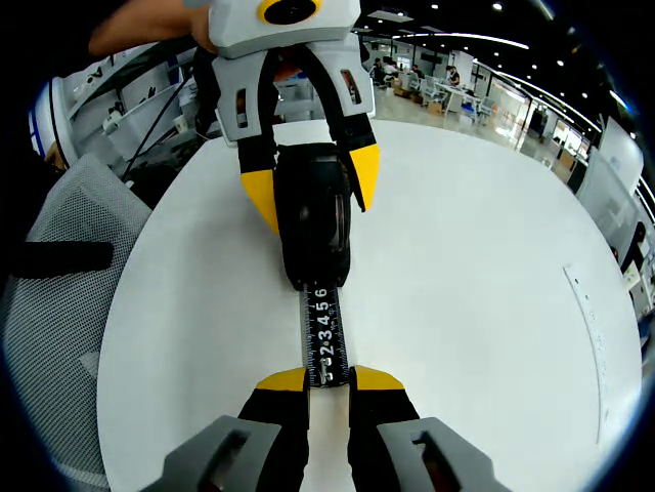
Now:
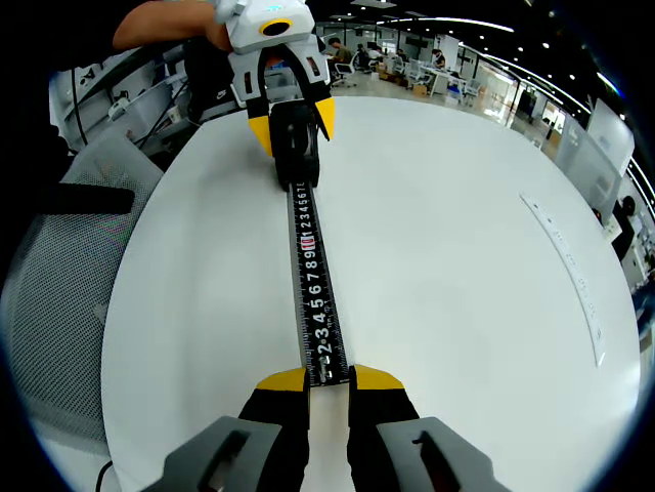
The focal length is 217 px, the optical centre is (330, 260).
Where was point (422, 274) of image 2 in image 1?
[464, 416]
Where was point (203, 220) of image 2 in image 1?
[193, 319]
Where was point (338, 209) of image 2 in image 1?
[375, 330]
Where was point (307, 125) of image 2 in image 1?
[340, 200]
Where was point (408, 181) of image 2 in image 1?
[460, 274]
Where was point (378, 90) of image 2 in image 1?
[392, 106]
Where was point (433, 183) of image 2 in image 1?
[486, 274]
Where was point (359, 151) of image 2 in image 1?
[399, 217]
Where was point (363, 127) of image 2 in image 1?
[399, 173]
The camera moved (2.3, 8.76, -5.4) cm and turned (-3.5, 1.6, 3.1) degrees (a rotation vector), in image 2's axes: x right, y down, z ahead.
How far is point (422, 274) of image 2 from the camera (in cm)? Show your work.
Same point in image 1: (464, 416)
Lens distortion: too large to triangulate
Estimated depth: about 16.5 cm
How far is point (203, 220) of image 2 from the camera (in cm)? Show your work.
Same point in image 1: (193, 319)
Lens distortion: too large to triangulate
Estimated depth: about 20.1 cm
